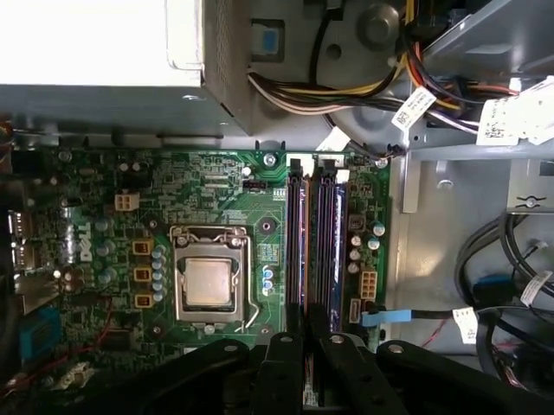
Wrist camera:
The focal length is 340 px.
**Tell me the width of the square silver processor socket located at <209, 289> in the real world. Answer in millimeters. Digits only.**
30

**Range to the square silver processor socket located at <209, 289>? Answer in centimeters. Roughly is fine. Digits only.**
23

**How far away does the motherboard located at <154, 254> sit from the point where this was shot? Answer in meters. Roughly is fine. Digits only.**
0.22

